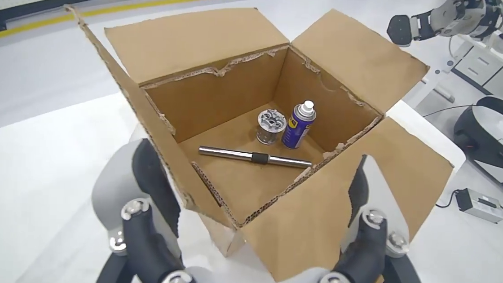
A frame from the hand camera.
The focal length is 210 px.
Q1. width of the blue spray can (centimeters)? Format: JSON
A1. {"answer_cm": 4.3}

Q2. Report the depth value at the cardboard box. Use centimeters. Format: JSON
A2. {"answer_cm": 35.3}

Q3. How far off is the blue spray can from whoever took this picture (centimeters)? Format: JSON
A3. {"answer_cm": 39.5}

